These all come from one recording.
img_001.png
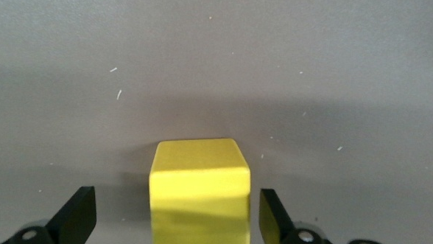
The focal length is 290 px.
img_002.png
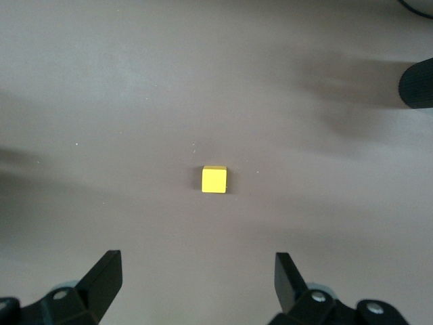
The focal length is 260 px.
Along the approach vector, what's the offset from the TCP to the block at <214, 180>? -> 37.4 centimeters.
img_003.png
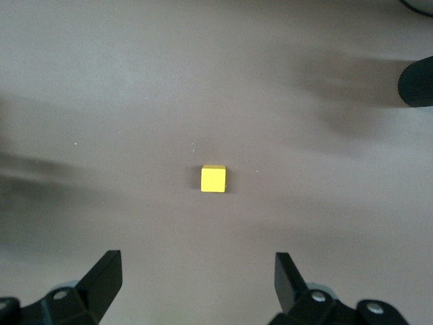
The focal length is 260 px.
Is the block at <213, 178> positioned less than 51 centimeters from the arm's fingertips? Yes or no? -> Yes.
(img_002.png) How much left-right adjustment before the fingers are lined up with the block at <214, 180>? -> Right: 0.7 centimeters.
